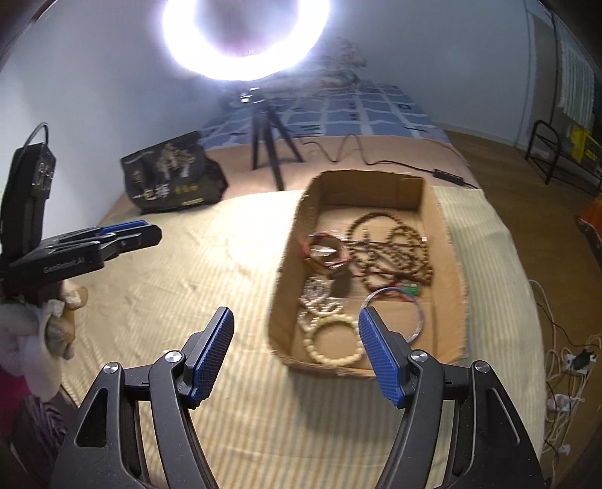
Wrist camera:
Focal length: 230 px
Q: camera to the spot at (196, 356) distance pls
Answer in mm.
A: 73
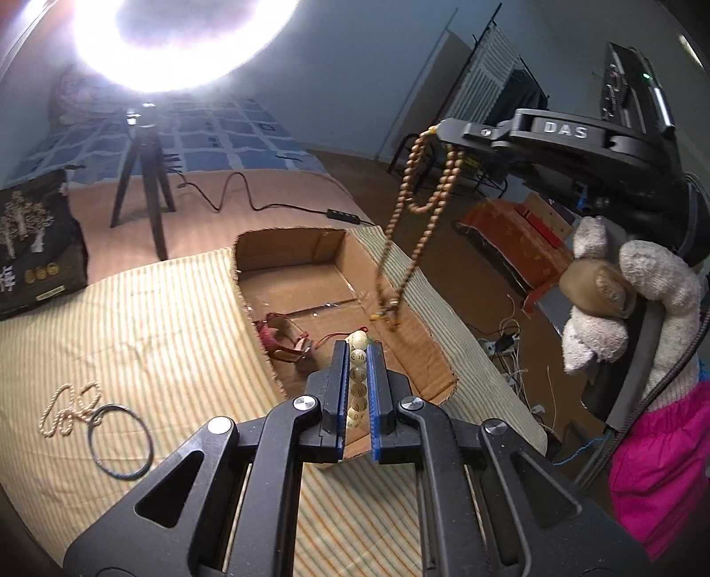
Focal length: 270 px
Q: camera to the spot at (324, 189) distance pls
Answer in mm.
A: 603
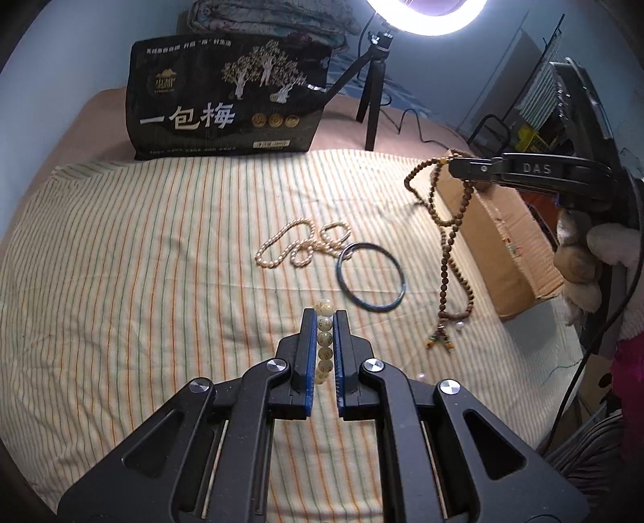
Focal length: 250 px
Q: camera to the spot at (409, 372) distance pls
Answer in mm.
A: 182
